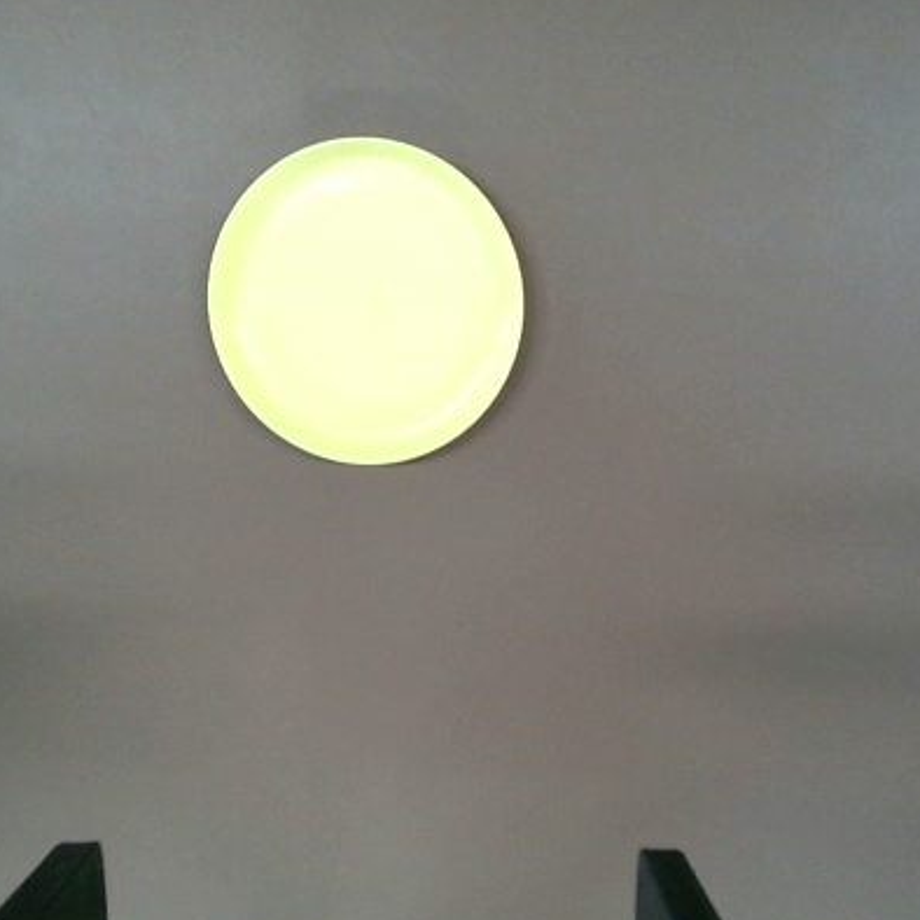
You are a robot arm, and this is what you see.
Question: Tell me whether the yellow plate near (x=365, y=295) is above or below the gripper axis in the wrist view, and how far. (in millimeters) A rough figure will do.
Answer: Go 162 mm up.

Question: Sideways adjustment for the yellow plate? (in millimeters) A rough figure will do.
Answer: My estimate is 30 mm left.

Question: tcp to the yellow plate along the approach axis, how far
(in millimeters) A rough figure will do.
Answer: Approx. 395 mm.

